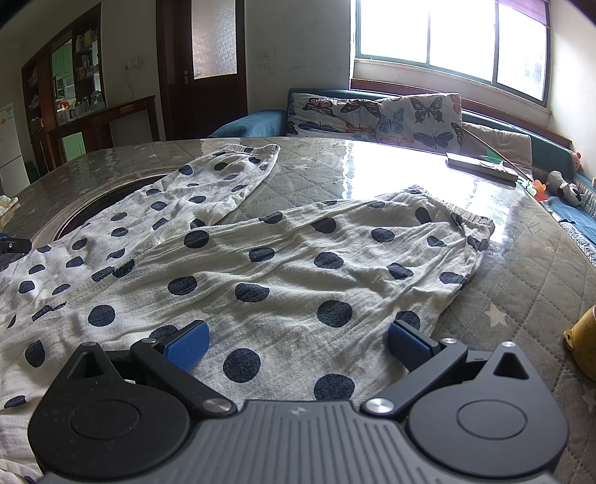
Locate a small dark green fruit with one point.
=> Can't see any small dark green fruit.
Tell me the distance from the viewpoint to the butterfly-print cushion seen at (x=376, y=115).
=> 1.41 m.
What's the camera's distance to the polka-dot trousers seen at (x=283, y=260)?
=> 0.20 m.
